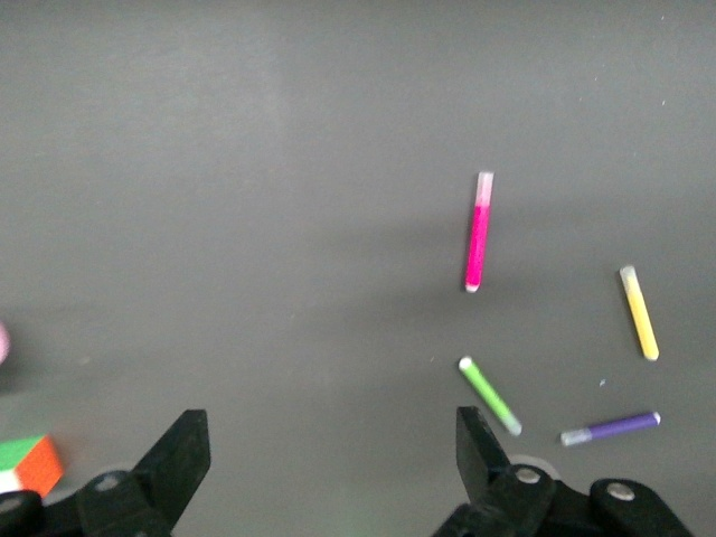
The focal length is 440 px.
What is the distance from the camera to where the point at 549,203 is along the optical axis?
481mm

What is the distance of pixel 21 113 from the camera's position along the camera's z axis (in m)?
0.41

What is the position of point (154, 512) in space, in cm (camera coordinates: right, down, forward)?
(-4.2, 4.9, 8.8)

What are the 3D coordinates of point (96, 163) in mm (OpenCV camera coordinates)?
(-265, -109, 430)

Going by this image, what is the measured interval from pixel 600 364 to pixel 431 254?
27.0cm

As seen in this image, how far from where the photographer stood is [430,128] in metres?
0.45

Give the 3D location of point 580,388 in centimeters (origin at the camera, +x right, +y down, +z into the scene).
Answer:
(28.2, 14.9, 55.6)

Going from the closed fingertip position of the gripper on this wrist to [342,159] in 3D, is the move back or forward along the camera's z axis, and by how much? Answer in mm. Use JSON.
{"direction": "forward", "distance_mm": 285}

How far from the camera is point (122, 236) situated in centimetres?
45.3

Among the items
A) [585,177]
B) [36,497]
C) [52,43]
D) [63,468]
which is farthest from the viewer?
[63,468]

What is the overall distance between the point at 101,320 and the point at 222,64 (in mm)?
303

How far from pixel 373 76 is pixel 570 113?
0.21 m

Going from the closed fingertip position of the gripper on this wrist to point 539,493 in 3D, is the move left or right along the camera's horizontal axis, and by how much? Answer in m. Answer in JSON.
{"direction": "right", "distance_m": 0.051}

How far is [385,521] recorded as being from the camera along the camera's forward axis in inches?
23.28

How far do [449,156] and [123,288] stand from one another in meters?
0.38

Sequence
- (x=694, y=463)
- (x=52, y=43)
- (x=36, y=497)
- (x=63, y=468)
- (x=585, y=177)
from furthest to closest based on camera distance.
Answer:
(x=694, y=463)
(x=63, y=468)
(x=585, y=177)
(x=52, y=43)
(x=36, y=497)

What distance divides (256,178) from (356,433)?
332 millimetres

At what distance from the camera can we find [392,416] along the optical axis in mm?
544

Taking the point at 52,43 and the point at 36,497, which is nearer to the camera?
the point at 36,497

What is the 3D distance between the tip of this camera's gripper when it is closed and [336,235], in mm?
325

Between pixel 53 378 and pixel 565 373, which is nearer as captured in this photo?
pixel 53 378

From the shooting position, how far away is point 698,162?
483mm

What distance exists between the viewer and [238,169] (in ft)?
1.46

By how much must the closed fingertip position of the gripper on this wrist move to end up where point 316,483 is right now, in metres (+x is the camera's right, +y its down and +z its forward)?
(-0.049, 0.213, 0.399)

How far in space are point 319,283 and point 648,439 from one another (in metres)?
0.50

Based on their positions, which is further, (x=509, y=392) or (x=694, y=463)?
(x=694, y=463)

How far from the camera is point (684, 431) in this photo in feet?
1.94
